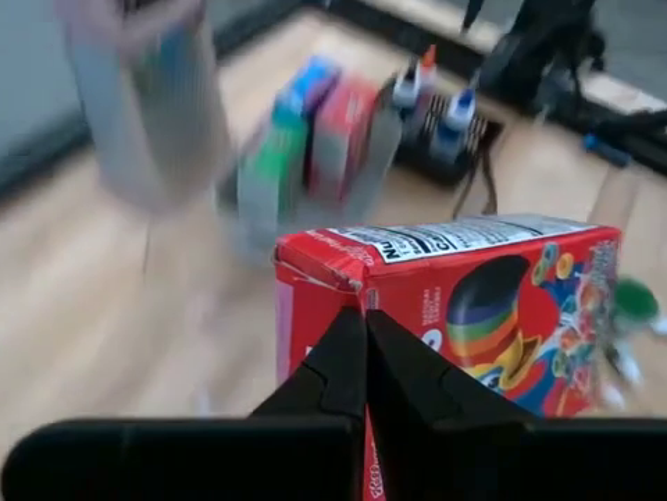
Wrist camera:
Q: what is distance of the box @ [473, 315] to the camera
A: 5.0in
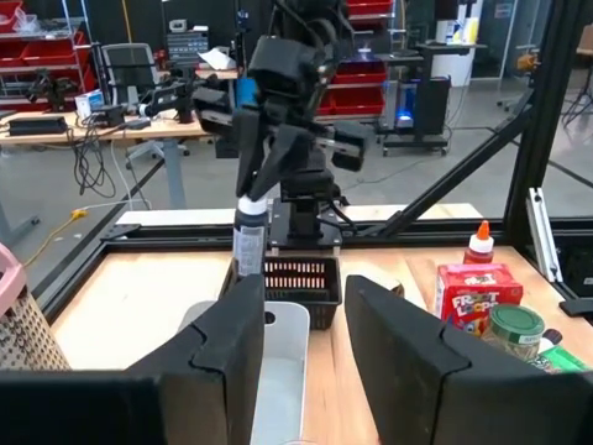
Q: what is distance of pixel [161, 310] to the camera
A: 22.4in
